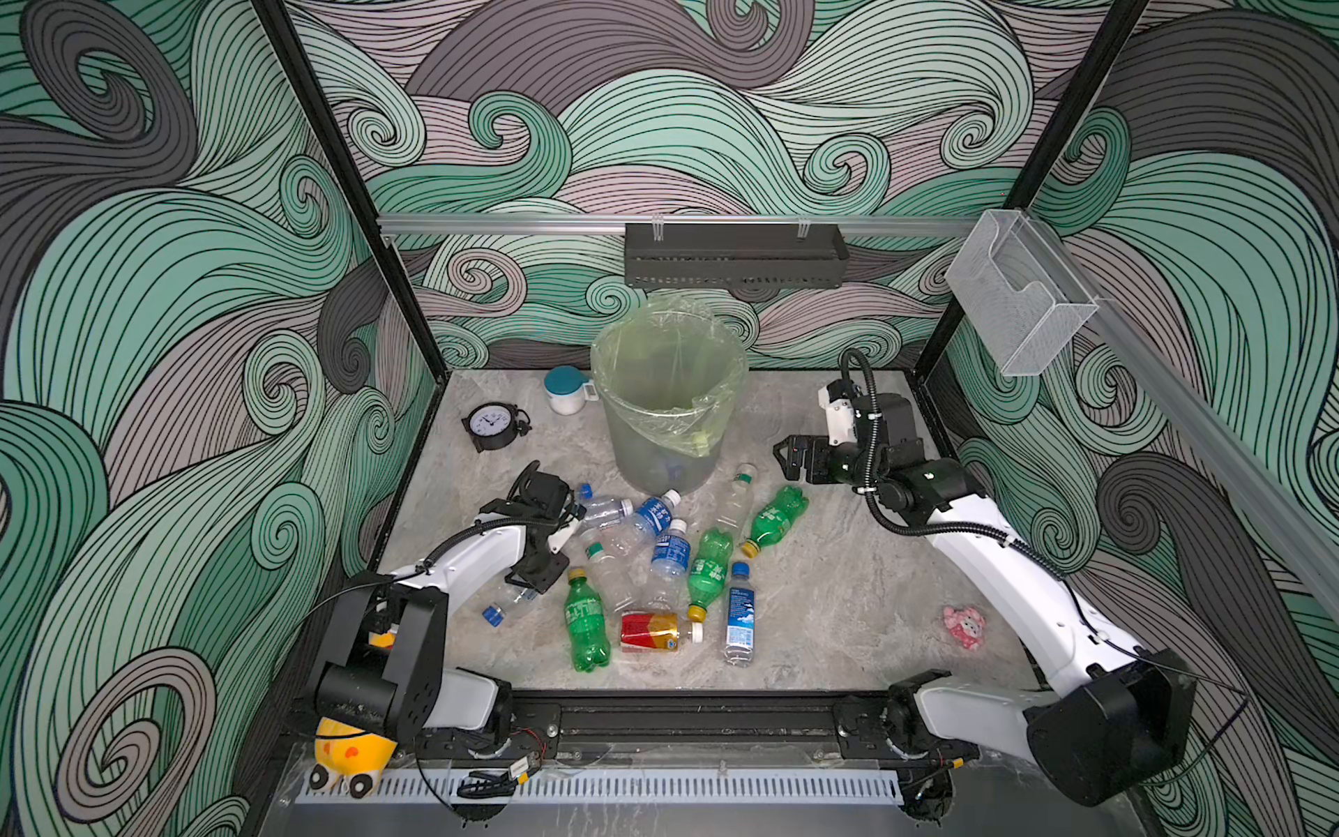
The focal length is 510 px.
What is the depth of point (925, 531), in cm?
54.1
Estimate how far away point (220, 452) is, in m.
0.654
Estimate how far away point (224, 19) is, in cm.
66.1
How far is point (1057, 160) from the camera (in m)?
0.858
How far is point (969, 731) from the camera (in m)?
0.564
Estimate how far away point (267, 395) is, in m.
0.731
